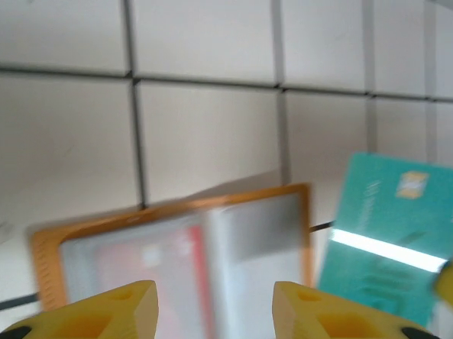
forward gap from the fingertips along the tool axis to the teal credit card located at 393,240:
5 centimetres
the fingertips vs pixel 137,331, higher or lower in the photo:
higher
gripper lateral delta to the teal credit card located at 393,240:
8 centimetres right
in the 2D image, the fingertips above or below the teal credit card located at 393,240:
below
